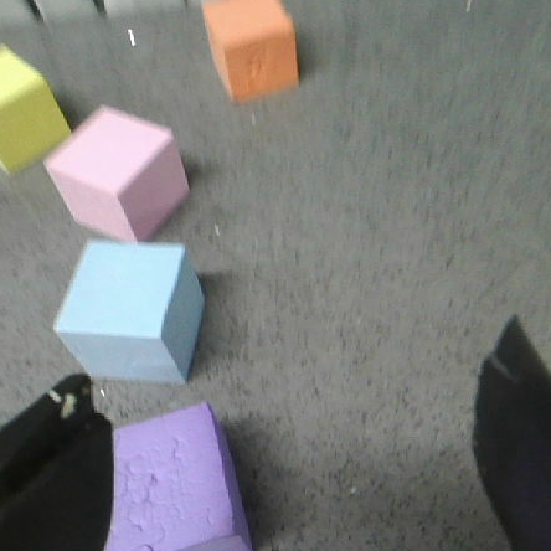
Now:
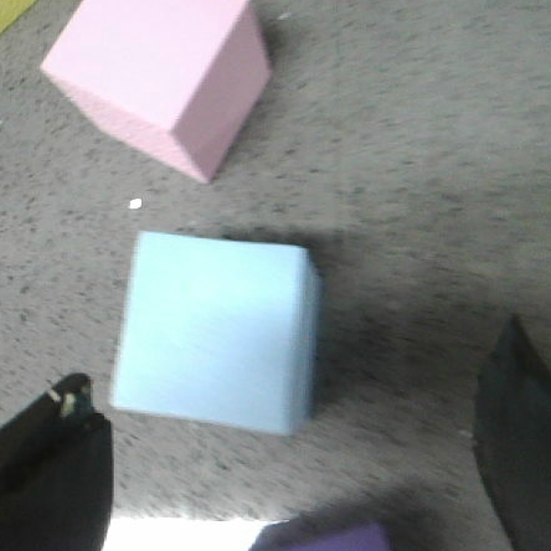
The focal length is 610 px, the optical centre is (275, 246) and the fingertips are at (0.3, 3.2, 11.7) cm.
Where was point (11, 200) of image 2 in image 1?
[4, 261]
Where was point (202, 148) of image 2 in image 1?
[138, 217]
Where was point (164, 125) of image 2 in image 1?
[114, 191]
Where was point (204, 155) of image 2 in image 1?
[137, 224]
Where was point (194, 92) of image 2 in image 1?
[133, 175]
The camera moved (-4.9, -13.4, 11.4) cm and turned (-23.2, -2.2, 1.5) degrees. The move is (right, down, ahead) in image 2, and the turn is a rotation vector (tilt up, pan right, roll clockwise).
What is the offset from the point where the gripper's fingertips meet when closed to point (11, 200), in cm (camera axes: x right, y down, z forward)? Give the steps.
In image 1: (4, 261)
Lens distortion: small
Without the rotation = (4, 261) rotated by (23.2, 2.2, -1.5) degrees = (10, 12)
Shift in y = 12 - 200 = -188 px
Pixels from centre = 12 - 246 = -234 px
Depth = (focal length * move down - pixels from centre * move ahead) / shift = (610 * (-13.4) - (-234) * 11.4) / (-188) = (-8174 - (-2667.6)) / (-188) = -5506.4 / (-188) = 29.3 cm
Right of the camera = (x - centre x) * depth / focal length = (11 - 275) * 29.3 / 610 = -12.7 cm
Down from the camera = (y - centre y) * depth / focal length = (200 - 246) * 29.3 / 610 = -2.2 cm
From the fingertips = (right, down, depth) - fingertips = (-12.7, -2.2, 29.3) - (0.3, 3.2, 11.7) = (-13.0, -5.4, 17.6) cm
Between the fingers? no
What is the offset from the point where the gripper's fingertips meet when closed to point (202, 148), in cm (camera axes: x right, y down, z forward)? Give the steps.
In image 1: (138, 217)
Lens distortion: small
Without the rotation = (138, 217) rotated by (23.2, 2.2, -1.5) degrees = (145, -45)
Shift in y = -45 - 148 = -193 px
Pixels from centre = -45 - 246 = -291 px
Depth = (focal length * move down - pixels from centre * move ahead) / shift = (610 * (-13.4) - (-291) * 11.4) / (-193) = (-8174 - (-3317.4)) / (-193) = -4856.6 / (-193) = 25.2 cm
Right of the camera = (x - centre x) * depth / focal length = (202 - 275) * 25.2 / 610 = -3.0 cm
Down from the camera = (y - centre y) * depth / focal length = (148 - 246) * 25.2 / 610 = -4.0 cm
From the fingertips = (right, down, depth) - fingertips = (-3.0, -4.0, 25.2) - (0.3, 3.2, 11.7) = (-3.3, -7.2, 13.5) cm
Between the fingers? no
